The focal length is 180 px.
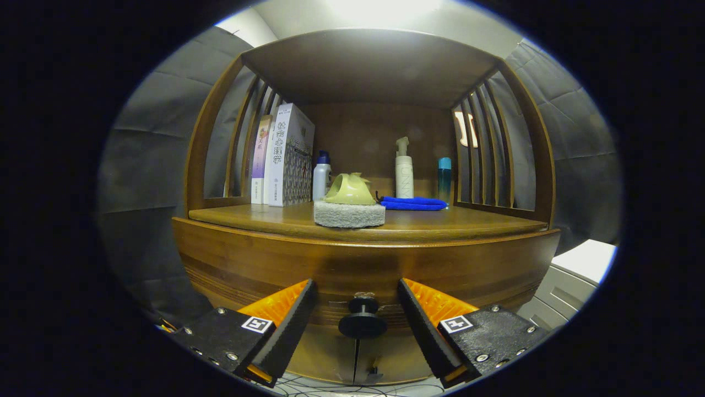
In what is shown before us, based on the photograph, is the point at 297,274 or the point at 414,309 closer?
the point at 414,309

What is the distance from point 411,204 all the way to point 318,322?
0.276 m

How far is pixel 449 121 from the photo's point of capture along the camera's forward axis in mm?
462

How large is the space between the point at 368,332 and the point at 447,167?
0.422 metres

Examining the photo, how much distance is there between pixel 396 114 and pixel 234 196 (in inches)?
19.64

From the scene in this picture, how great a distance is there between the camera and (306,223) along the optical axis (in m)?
0.179

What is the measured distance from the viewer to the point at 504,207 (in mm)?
263

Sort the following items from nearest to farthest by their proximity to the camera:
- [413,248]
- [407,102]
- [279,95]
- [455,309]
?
[455,309]
[413,248]
[279,95]
[407,102]

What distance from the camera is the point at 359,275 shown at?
0.473 ft

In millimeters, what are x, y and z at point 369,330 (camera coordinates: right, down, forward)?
(9, 107, 104)

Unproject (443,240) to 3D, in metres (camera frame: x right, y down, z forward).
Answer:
(0.082, 0.037, 0.155)

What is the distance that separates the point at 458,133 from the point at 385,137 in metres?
0.227

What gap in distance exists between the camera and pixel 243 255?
0.149m

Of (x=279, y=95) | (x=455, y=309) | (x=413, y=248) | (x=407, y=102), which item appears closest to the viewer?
(x=455, y=309)

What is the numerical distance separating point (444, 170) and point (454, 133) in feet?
0.626

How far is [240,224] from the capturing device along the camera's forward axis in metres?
0.165

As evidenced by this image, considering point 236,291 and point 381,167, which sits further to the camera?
point 381,167

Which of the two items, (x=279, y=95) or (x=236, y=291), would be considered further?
(x=279, y=95)

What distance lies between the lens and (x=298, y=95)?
41.4 centimetres

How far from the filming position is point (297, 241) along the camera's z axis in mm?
148

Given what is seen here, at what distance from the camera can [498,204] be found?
0.936 feet

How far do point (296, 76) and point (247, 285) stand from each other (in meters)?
0.493

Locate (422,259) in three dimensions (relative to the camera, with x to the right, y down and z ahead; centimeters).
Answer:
(5.6, 5.3, 14.1)
